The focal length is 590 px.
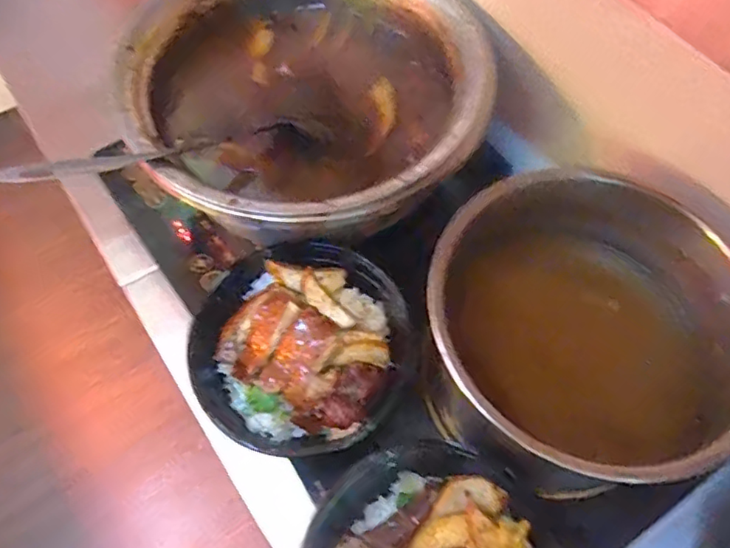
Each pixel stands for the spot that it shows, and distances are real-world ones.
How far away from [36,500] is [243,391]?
126.6 cm

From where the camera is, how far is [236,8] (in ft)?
1.870

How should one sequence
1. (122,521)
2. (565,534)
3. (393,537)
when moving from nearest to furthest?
(393,537)
(565,534)
(122,521)

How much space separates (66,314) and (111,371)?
207mm

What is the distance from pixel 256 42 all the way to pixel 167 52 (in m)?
0.087

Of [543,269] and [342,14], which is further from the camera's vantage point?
[342,14]

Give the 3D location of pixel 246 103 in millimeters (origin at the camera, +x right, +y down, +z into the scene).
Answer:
(-116, -168, 584)

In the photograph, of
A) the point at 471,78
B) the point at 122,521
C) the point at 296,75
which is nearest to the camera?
the point at 471,78

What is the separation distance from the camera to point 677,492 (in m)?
0.442

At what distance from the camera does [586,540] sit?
17.28 inches

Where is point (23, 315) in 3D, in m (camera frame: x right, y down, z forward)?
(-0.918, 0.112, 1.605)

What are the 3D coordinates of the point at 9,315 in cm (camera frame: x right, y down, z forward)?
(-95.4, 11.2, 160.3)

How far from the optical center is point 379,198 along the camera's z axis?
436 mm

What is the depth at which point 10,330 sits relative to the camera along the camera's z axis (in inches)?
62.76

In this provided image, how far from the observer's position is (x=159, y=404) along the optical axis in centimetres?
151.9

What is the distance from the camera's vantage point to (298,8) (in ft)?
1.934

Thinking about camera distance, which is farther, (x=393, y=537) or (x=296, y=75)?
(x=296, y=75)

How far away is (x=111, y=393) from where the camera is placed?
1.532m

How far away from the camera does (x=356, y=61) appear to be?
23.17 inches

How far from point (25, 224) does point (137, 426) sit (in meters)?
0.629

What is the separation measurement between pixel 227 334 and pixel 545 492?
0.272 m

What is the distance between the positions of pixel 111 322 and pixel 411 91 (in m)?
1.285

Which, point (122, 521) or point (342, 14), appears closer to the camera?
point (342, 14)
